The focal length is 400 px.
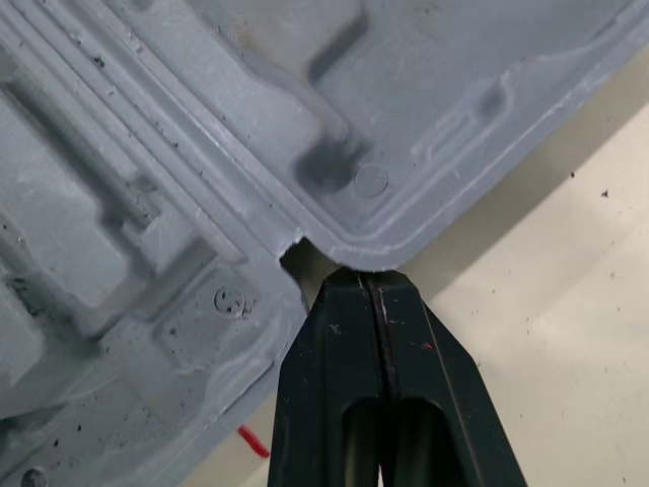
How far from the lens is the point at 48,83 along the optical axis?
0.093 metres

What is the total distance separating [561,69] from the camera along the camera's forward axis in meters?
0.080

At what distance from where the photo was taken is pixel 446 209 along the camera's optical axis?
81 millimetres

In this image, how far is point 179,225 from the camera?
0.300 feet

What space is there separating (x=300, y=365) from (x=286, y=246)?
28 mm

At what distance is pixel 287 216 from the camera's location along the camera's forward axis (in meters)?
0.084

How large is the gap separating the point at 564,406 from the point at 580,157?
0.059 m

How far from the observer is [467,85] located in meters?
0.091

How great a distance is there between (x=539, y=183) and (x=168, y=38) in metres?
0.095

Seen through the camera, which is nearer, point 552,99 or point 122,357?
point 552,99

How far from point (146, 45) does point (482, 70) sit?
0.079 meters

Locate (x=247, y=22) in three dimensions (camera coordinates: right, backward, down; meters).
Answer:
(-0.019, -0.096, -0.054)

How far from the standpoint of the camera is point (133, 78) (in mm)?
89

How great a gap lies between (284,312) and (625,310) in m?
0.080

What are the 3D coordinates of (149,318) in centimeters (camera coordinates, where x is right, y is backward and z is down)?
(-4.4, -9.9, 1.8)

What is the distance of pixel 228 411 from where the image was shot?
8.4cm

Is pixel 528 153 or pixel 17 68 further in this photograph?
pixel 17 68

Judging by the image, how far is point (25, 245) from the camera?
0.327 ft

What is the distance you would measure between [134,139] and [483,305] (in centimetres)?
8.9

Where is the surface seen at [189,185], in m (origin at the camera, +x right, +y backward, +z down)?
(-0.030, -0.087, -0.013)
